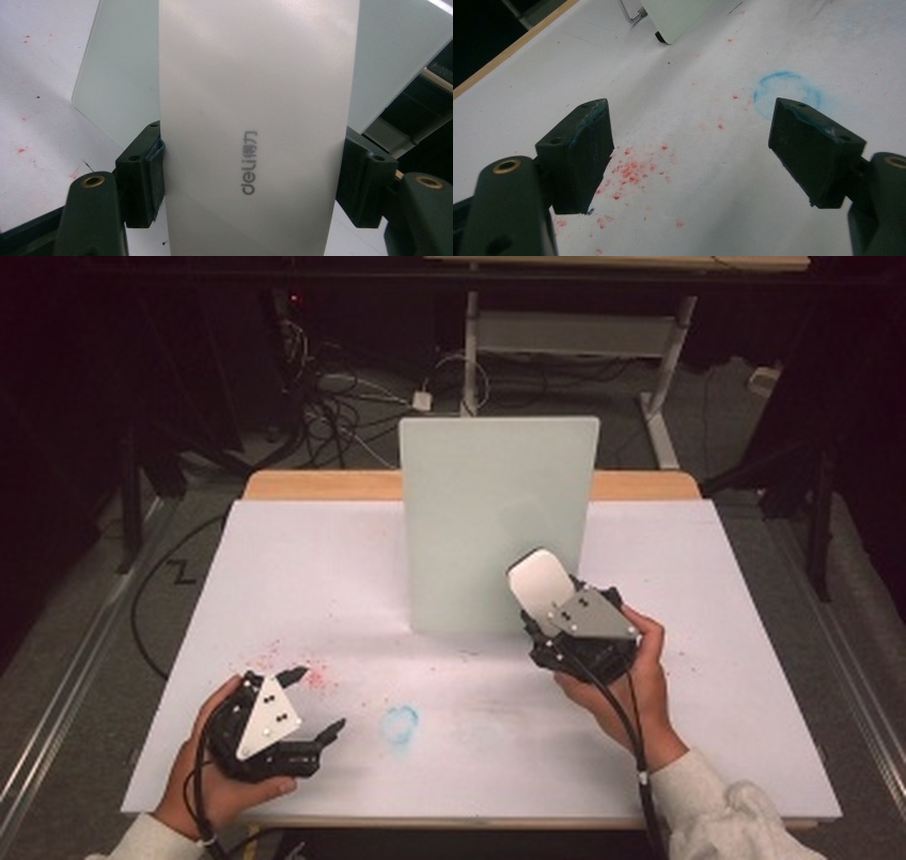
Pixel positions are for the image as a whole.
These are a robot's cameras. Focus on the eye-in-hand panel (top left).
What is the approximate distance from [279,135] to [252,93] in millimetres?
17

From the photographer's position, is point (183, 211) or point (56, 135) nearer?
point (183, 211)

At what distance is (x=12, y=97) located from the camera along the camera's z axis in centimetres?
20.7

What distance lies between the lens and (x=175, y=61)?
0.079m

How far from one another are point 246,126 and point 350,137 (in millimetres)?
38

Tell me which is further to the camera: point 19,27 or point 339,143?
point 19,27

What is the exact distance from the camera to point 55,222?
6.1cm

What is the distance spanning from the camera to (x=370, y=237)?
0.856 ft

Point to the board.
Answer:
(117, 79)

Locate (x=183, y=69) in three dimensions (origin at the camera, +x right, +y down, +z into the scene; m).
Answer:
(-0.014, -0.020, 0.079)

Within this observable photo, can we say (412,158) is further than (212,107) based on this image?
Yes

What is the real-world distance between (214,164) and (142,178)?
0.085 feet

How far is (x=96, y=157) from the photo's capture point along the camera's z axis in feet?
0.654

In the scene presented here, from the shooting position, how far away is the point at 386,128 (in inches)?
56.99

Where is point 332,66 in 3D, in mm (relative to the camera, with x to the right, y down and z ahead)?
(36, -20, 77)

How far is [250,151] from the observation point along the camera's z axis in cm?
8.3

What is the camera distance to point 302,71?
0.255 feet

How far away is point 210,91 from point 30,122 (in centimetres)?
20.0

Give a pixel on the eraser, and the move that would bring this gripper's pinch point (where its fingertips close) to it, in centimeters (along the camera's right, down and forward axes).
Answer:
(250, 107), offset (0.0, -1.4, -3.2)
